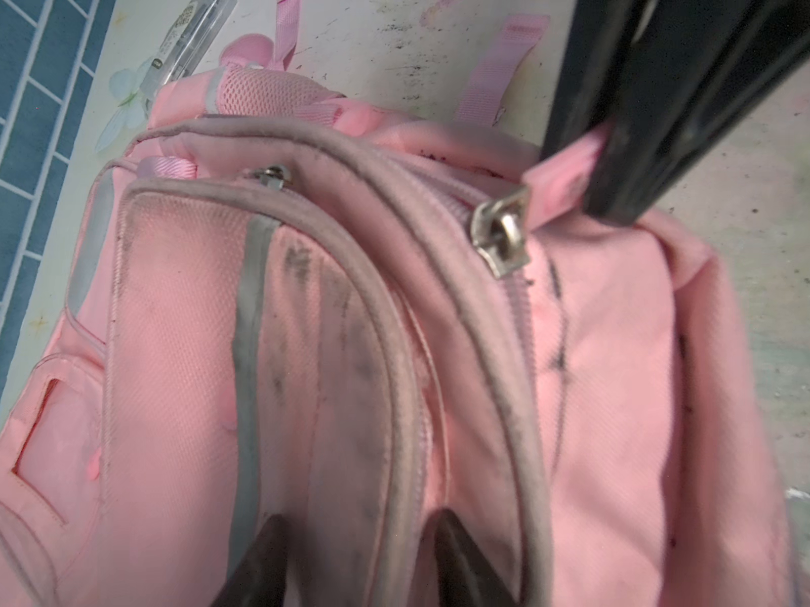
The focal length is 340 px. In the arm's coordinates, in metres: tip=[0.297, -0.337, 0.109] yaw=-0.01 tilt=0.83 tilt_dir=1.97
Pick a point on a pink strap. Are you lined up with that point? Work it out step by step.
Pink strap: pixel (522, 30)
Spot straight below the gripper: (430, 483)
Gap right in the image ≈ 0.076 m
Gap up in the image ≈ 0.252 m
Image right, in the arm's axes = (cos(yaw), sin(yaw)) = (cos(-0.01), sin(-0.01)) = (1.000, -0.010)
Image up, in the arm's axes = (-sin(yaw), cos(yaw)) = (0.010, 1.000)
Move = gap right × image right + gap up × image up = 0.076 × (1.000, -0.010) + 0.252 × (0.010, 1.000) = (0.079, 0.251) m
Goal = tip + move = (0.297, -0.337) + (0.079, 0.251) = (0.376, -0.086) m
Length of the move = √(0.079² + 0.251²) = 0.263 m
Lined up (within 0.02 m)? 0.263 ≥ 0.02, so no
